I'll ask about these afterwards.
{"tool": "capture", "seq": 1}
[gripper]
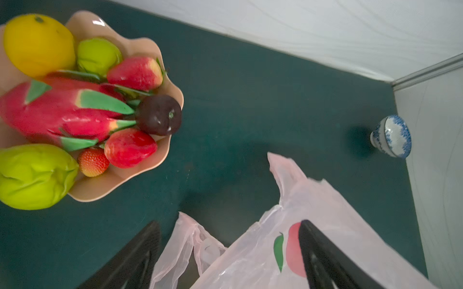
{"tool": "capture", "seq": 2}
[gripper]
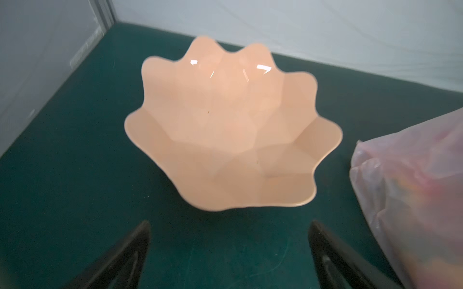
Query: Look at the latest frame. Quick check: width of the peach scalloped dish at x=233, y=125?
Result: 223 millimetres
